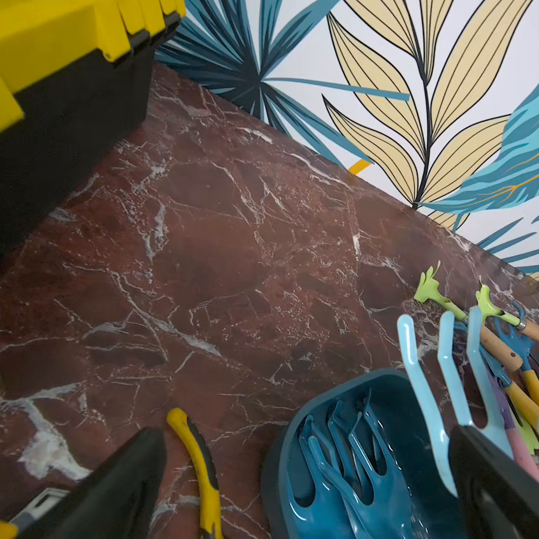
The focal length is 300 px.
The remaining forward travel before the fingers are even with the yellow toolbox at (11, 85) is 10.7 cm.
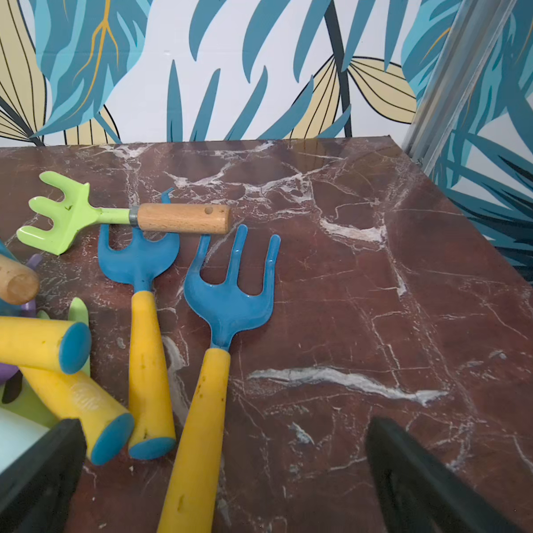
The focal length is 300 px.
The remaining forward travel before the fingers are even with the wooden handle at (1, 274) is 10.1 cm.
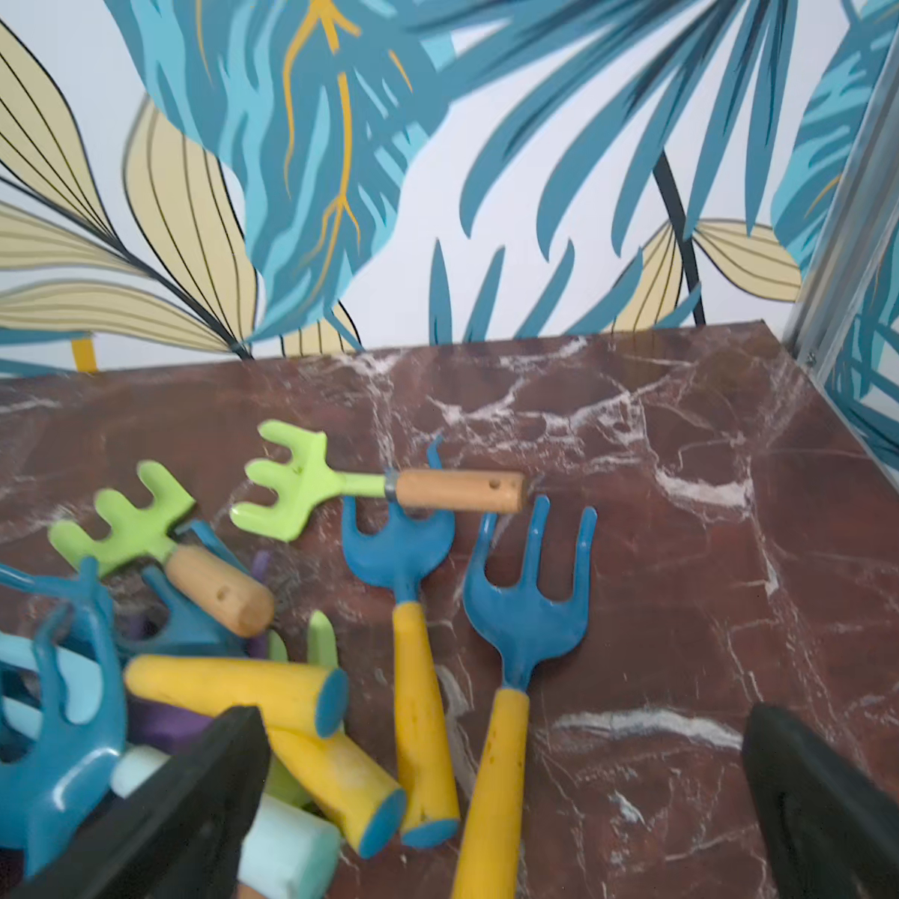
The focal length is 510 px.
The remaining forward travel before the fingers are even with the wooden handle at (426, 488) is 20.3 cm.
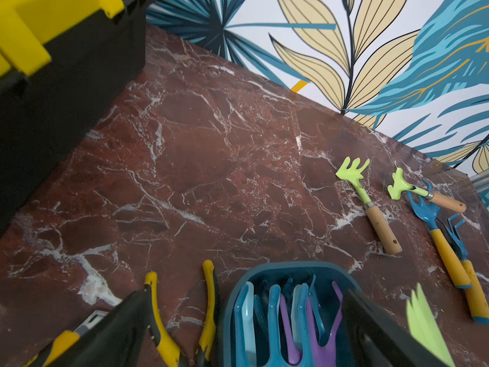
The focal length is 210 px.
The remaining forward travel before the fingers are even with the wooden handle at (384, 232) is 21.9 cm.
